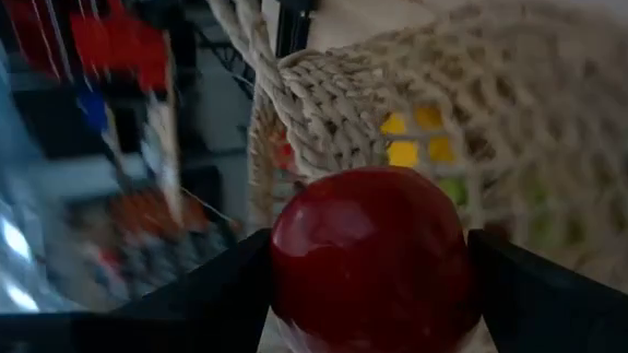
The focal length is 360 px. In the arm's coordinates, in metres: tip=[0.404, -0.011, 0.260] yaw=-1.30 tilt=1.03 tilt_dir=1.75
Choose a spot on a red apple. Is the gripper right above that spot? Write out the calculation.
Red apple: at (369, 272)
Going straight down, the gripper lands at: (619, 180)
Error right in the image ~ 0.022 m (measured in the arm's xy plane; from this camera angle, the point appears left of the landing spot)
Error up in the image ~ 0.006 m (measured in the arm's xy plane; from this camera angle, the point appears below the landing spot)
Image right, in the arm's axes = (cos(yaw), sin(yaw)) = (cos(-1.30), sin(-1.30)) = (0.267, -0.964)
Image up, in the arm's axes = (-sin(yaw), cos(yaw)) = (0.964, 0.267)
Move = error right * image right + error up * image up = 0.022 * (0.267, -0.964) + 0.006 * (0.964, 0.267) = (0.012, -0.020) m
New position = tip + move = (0.404, -0.011) + (0.012, -0.020) = (0.416, -0.031) m
Length of the move = sqrt(0.012**2 + (-0.020)**2) = 0.023 m
Lined up (within 0.02 m)? 0.023 >= 0.02, so no
